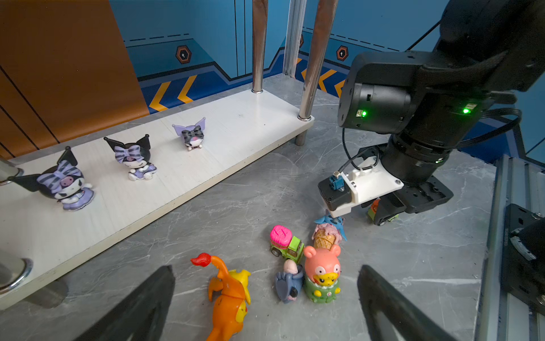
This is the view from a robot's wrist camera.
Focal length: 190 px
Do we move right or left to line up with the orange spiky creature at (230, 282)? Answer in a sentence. From the hand's current position, the orange spiky creature at (230, 282) is to the left.
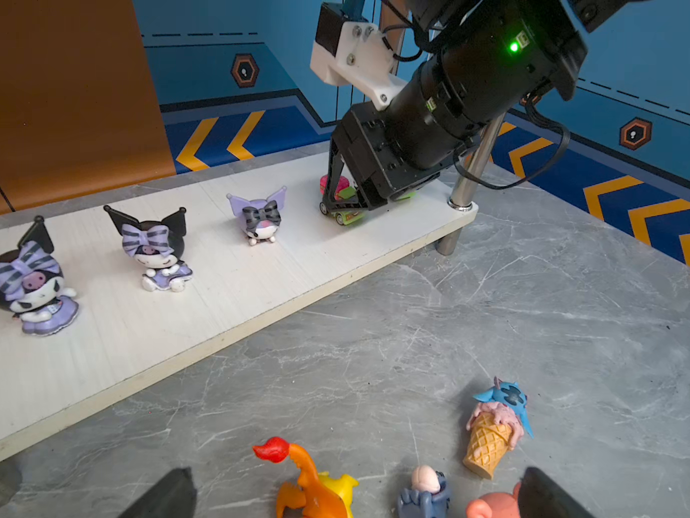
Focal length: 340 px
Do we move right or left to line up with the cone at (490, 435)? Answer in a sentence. From the hand's current position, the cone at (490, 435) is to the right.
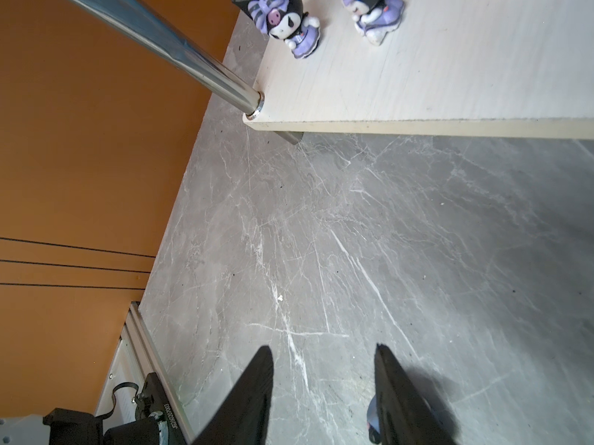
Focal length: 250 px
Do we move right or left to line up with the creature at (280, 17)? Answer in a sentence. From the hand's current position, the creature at (280, 17) is to the left.
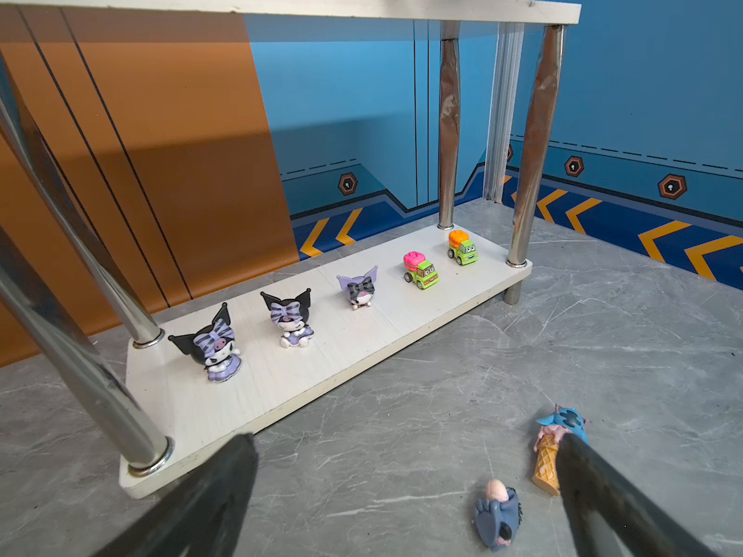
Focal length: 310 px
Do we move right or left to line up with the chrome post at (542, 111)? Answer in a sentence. From the hand's current position, the chrome post at (542, 111) is to the right.
